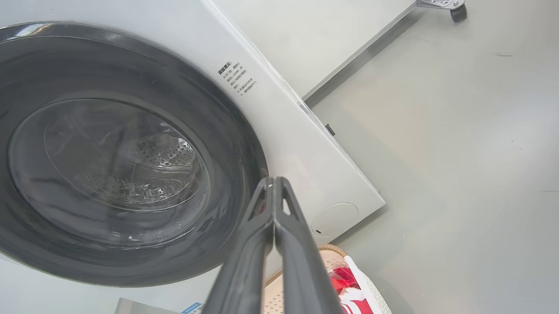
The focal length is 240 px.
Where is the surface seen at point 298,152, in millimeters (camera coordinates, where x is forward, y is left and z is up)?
(441, -35, 8)

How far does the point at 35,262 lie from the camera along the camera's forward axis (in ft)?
1.40

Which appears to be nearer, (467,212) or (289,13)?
(467,212)

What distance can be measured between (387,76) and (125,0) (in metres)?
0.88

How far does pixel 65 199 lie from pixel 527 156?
2.885 feet

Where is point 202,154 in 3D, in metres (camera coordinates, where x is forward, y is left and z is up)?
(0.406, 0.128, 0.005)

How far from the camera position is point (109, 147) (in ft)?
1.36

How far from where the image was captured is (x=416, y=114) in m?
0.71

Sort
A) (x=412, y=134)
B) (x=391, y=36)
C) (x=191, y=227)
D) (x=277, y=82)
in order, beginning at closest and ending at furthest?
(x=277, y=82), (x=191, y=227), (x=412, y=134), (x=391, y=36)

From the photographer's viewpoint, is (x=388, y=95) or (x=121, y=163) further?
(x=388, y=95)

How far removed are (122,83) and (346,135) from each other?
0.72 meters

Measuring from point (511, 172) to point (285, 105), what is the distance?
1.518 feet

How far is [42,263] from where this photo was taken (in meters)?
0.43

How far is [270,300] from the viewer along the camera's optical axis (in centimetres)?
50.1

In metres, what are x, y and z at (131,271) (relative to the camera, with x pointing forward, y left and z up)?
(0.490, 0.313, -0.241)

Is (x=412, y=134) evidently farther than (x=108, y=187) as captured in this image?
Yes

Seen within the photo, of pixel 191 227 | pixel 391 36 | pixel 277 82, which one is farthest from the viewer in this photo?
pixel 391 36

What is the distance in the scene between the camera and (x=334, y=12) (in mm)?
903

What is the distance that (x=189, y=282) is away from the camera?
564mm

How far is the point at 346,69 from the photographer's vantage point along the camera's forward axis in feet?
3.67

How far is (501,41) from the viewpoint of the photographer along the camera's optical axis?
2.140ft

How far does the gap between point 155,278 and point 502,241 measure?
68.5 cm

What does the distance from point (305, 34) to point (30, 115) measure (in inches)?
33.34
